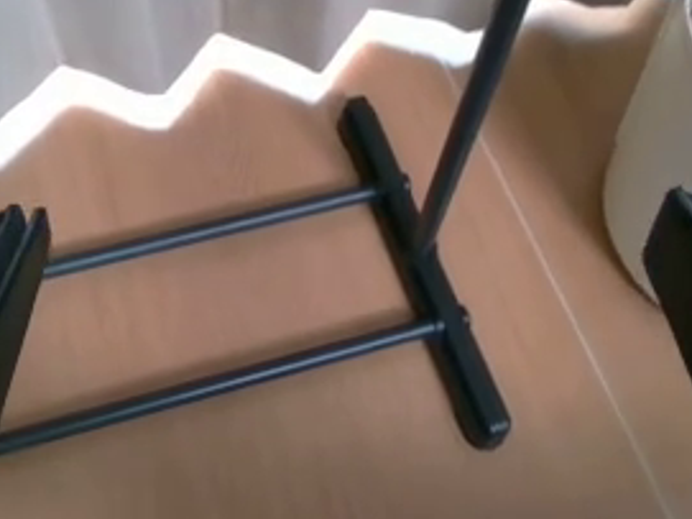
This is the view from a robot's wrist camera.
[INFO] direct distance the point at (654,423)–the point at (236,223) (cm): 47
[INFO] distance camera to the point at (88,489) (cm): 75
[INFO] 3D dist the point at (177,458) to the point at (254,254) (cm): 23
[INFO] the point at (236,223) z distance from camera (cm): 88
